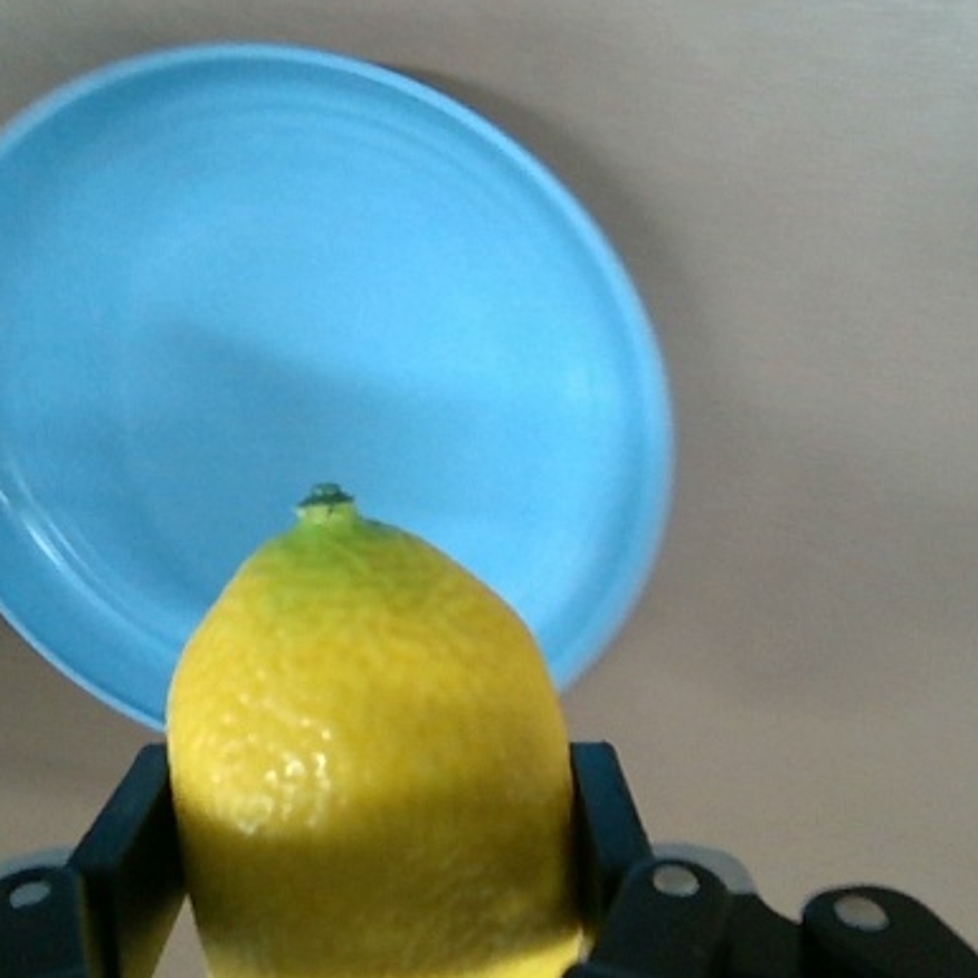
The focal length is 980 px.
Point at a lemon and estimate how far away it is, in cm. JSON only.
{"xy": [368, 733], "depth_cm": 12.1}
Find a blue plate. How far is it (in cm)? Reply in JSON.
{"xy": [239, 277], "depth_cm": 25.7}
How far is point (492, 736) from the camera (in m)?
0.126
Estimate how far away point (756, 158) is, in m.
0.237
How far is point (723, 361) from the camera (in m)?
0.257
